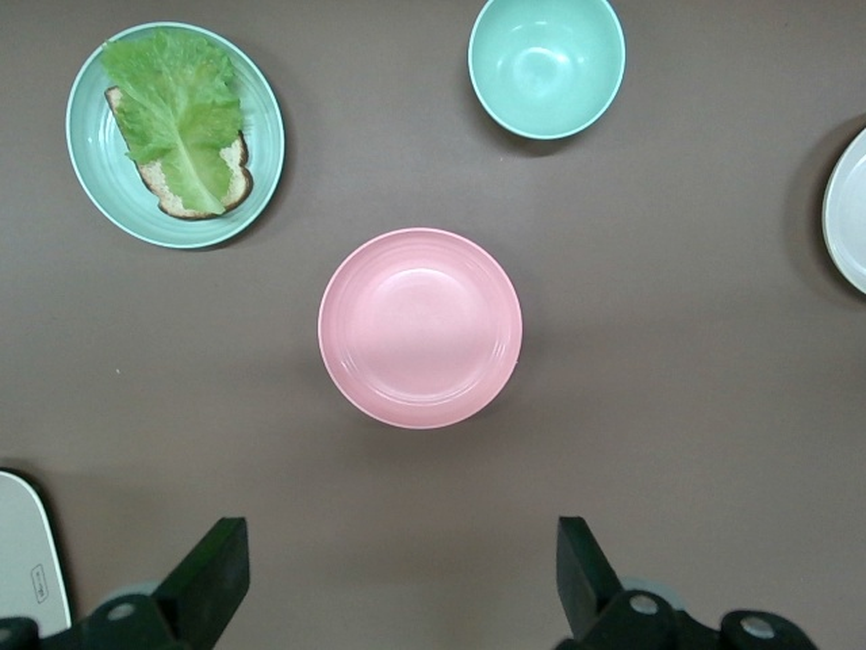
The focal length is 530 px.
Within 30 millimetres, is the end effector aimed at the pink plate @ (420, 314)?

no

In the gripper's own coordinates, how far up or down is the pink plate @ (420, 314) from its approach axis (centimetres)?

It's 4.6 centimetres up in the gripper's frame.

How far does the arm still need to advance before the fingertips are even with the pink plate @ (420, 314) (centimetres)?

Looks like 37.1 centimetres.

